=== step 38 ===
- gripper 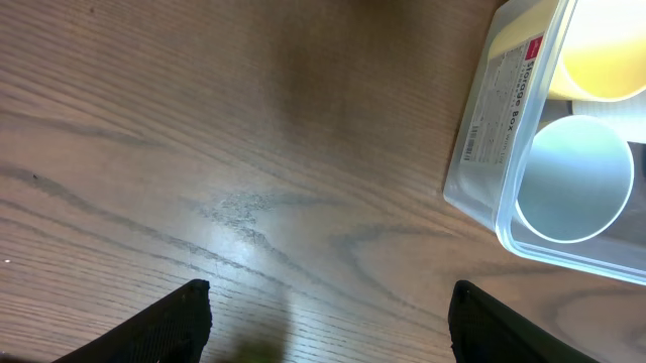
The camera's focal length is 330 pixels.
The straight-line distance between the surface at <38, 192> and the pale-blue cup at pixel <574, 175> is 385 mm.
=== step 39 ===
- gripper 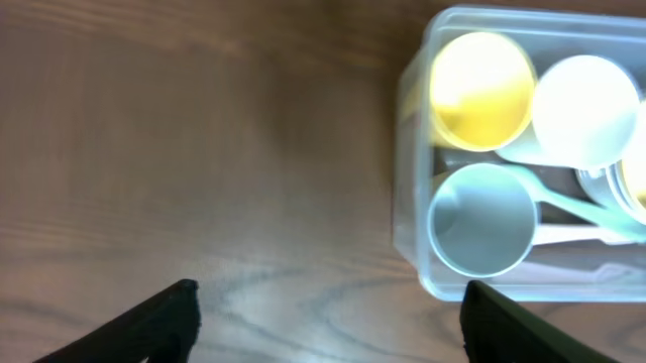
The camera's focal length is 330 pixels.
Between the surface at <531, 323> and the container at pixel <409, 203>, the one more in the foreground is the surface at <531, 323>.
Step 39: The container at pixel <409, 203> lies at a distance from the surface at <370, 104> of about 113 mm.
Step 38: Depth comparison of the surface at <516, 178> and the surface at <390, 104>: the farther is the surface at <390, 104>.
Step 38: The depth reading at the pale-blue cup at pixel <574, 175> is 221 mm.
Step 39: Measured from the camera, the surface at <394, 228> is 294 mm away.
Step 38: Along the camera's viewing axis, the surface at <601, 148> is 199 mm out.
